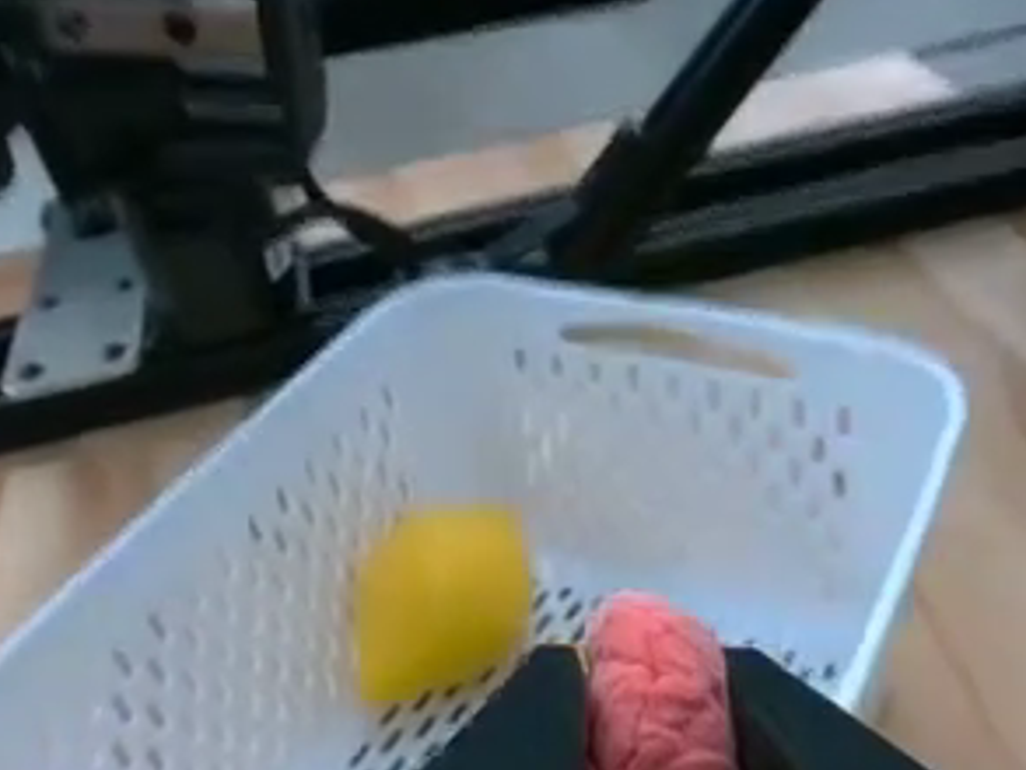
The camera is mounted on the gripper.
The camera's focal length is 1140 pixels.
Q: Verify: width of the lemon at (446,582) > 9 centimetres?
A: no
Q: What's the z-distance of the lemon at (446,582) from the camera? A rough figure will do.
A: 28 centimetres
